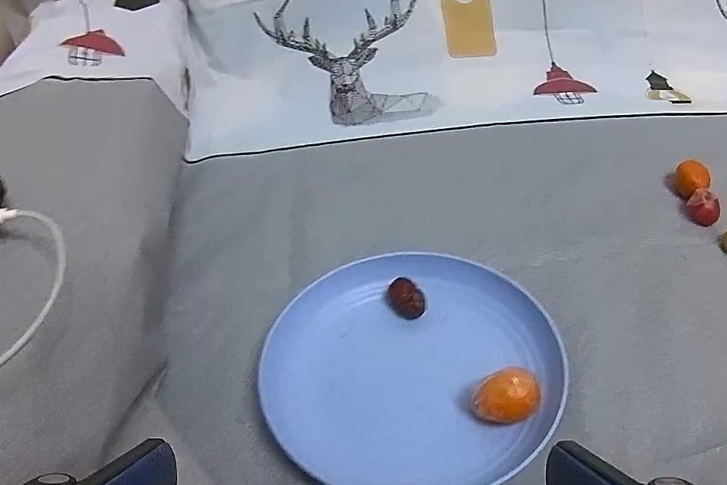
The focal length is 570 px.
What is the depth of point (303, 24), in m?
0.610
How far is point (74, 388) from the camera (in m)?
0.273
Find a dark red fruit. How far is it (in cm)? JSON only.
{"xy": [407, 298], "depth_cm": 40.4}
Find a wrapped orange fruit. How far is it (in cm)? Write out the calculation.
Pixel: (507, 395)
Opposite edges: (472, 397), (541, 394)
Size in pixels = sqrt((541 - 472)**2 + (397 - 394)**2) = 69 px
Actual size ~ 4.3 cm
Distance = focal length * actual size / size in pixels = 570 * 4.3 / 69 = 35.5 cm
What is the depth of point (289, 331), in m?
0.391
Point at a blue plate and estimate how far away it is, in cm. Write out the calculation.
Pixel: (352, 409)
Opposite edges: (256, 379), (567, 379)
Size in pixels = 567 - 256 = 311 px
Actual size ~ 19.8 cm
Distance = focal length * actual size / size in pixels = 570 * 19.8 / 311 = 36.3 cm
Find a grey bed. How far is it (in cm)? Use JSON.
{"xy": [613, 332], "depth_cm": 38.9}
